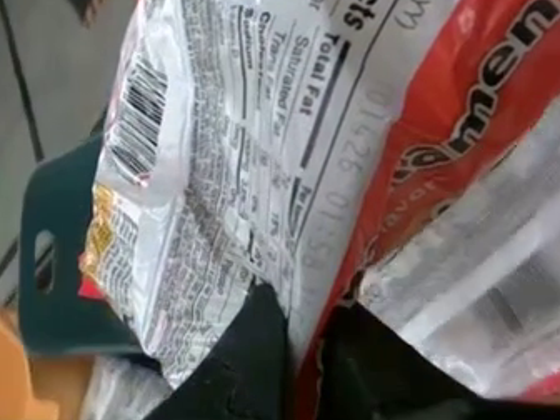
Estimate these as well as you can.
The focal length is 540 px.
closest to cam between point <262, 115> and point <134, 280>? point <262, 115>
